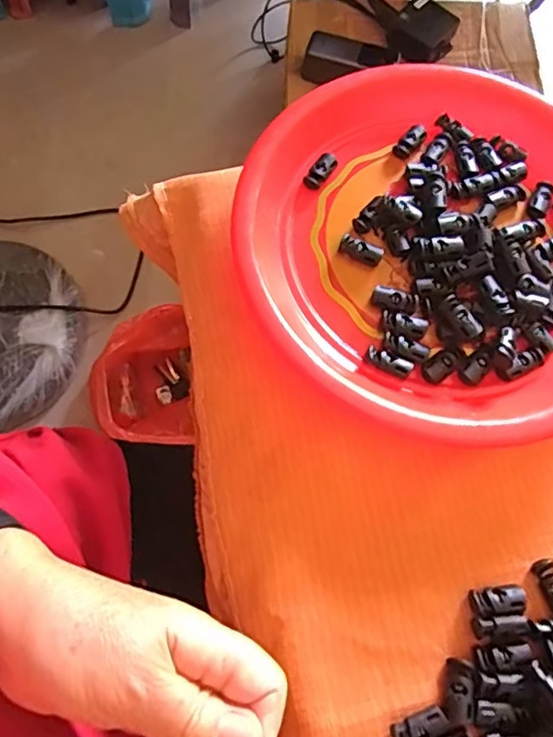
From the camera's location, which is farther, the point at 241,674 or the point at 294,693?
the point at 294,693

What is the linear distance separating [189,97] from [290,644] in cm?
104.6

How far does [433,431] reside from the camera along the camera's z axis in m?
0.33

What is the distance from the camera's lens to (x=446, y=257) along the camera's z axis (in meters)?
0.36

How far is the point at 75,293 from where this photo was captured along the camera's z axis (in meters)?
0.87

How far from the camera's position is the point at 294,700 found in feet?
1.04

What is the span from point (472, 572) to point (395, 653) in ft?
0.20

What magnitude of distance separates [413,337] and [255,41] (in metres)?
0.95

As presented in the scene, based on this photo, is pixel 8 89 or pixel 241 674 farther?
pixel 8 89

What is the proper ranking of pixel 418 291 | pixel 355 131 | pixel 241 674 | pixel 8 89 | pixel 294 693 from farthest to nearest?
pixel 8 89 → pixel 355 131 → pixel 418 291 → pixel 294 693 → pixel 241 674

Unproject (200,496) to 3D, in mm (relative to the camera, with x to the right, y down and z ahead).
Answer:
(-48, 75, 369)

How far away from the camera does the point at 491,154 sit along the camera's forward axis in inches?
15.48

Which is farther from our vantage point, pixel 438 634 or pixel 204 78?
pixel 204 78

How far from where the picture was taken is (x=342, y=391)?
336mm

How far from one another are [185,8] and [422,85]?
0.89 meters

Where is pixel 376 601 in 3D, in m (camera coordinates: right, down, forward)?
(0.052, 0.120, 0.333)

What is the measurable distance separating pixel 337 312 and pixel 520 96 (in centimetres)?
20.7

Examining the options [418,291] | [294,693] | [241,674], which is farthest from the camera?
[418,291]

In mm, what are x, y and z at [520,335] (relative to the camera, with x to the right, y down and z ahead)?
(148, -24, 365)

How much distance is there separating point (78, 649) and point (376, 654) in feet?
0.52

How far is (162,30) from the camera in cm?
106.5

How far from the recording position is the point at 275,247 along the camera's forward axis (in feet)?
1.16

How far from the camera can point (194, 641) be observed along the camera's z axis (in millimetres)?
262
